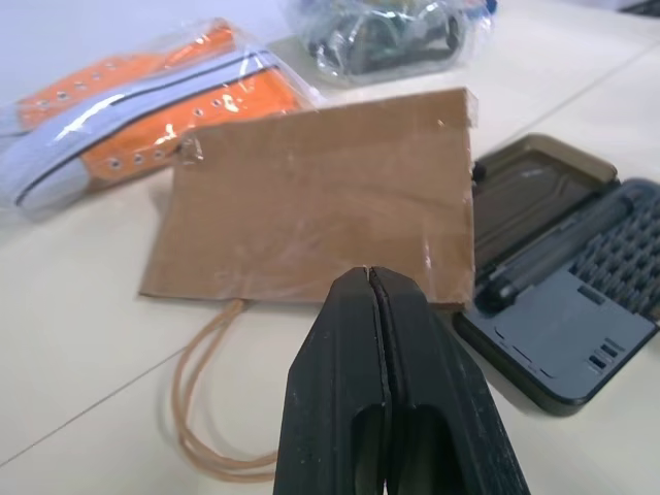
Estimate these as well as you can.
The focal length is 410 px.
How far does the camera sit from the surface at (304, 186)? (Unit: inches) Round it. 11 inches
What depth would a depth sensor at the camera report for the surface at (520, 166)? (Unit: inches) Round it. 13 inches
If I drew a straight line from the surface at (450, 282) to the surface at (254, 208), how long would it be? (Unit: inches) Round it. 5 inches
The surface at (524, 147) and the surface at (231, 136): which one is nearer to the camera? the surface at (231, 136)
